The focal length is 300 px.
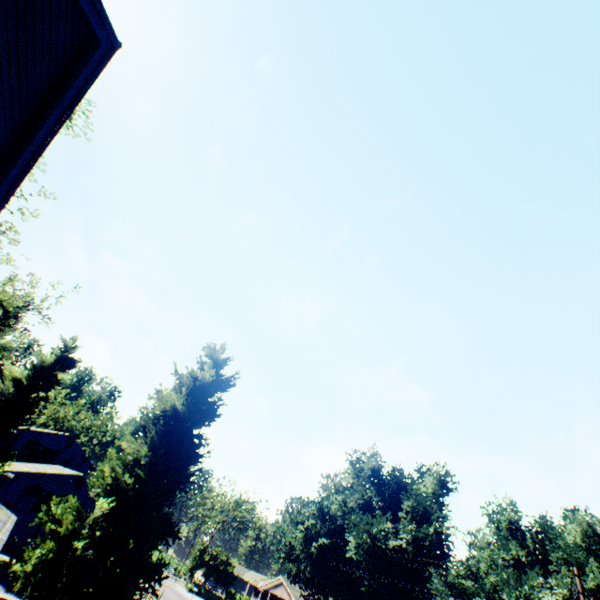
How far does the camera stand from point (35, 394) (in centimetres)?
2902

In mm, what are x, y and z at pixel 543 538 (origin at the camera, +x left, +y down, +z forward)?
(-36365, 35665, 44844)

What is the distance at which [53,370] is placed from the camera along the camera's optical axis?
2955cm

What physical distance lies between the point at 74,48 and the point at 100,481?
19.6 meters

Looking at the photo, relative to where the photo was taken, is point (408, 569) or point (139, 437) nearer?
point (139, 437)

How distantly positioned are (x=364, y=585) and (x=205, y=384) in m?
30.1

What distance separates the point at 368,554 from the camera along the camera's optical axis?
32.4 m

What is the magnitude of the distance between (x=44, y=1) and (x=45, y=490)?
39.6 m

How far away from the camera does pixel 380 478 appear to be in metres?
41.4

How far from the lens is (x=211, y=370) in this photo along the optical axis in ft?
65.7

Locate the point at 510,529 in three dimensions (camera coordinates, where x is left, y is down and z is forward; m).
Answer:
(-31.88, 34.72, 45.44)

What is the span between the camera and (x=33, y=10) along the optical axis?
4898 millimetres

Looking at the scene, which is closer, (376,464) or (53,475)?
(53,475)

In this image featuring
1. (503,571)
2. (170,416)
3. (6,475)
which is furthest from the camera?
(503,571)

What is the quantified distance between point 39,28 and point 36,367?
33184 mm

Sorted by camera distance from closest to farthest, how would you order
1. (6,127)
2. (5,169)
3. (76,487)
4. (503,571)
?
(6,127), (5,169), (76,487), (503,571)

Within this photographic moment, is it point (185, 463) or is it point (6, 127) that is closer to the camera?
point (6, 127)

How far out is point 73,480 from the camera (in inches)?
1225

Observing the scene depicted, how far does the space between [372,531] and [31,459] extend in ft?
138

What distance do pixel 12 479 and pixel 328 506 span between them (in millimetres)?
34219

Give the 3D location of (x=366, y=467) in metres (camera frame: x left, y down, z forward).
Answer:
(-8.83, 22.35, 40.06)

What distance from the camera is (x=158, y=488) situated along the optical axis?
16156 millimetres

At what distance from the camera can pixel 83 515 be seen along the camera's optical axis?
47.6 ft
